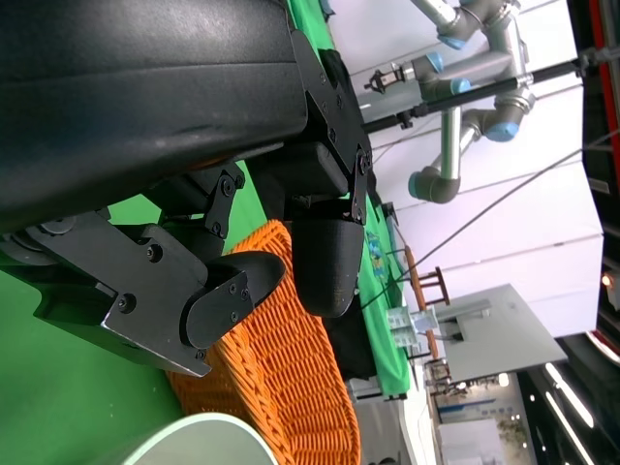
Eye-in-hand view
Find the basket. Give the pixel, then the depth in cm.
Answer:
<292, 388>, 44 centimetres
Is the spot at pixel <218, 229> more than 5.6 centimetres from where the picture was taken? Write 1 for yes and 0 for no.
Answer:
1
